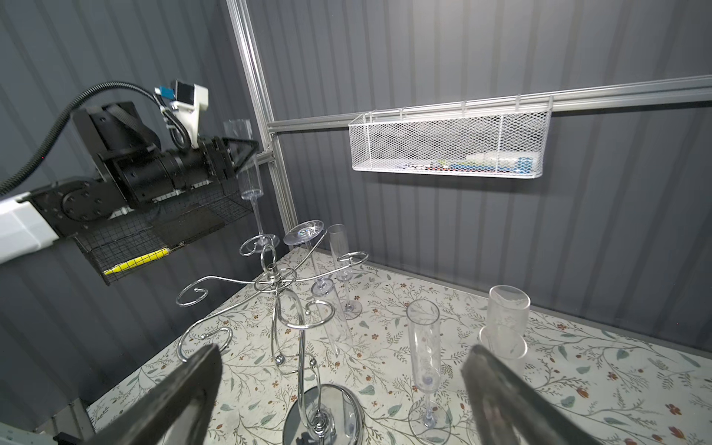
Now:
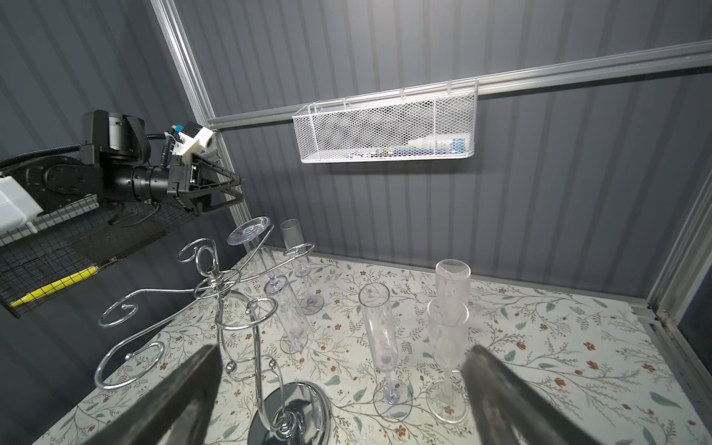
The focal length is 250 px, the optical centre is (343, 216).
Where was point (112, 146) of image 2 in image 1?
moved
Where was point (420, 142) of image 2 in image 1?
[480, 158]
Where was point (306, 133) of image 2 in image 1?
[361, 141]
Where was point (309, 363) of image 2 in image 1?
[344, 368]
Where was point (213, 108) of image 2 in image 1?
[273, 112]
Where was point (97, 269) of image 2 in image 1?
[168, 251]
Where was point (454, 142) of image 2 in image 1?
[520, 161]
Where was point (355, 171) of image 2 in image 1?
[404, 181]
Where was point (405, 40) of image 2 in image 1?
[472, 53]
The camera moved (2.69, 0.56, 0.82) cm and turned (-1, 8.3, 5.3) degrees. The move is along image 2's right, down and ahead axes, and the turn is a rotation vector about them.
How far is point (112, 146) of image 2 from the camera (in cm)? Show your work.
Match in image 1: it moved, so can't triangulate
Estimated depth: about 37.7 cm
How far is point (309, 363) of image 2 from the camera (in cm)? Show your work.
Match in image 1: (344, 368)
Lens distortion: small, but non-square pixels can throw off triangulation
Estimated depth: about 55.4 cm
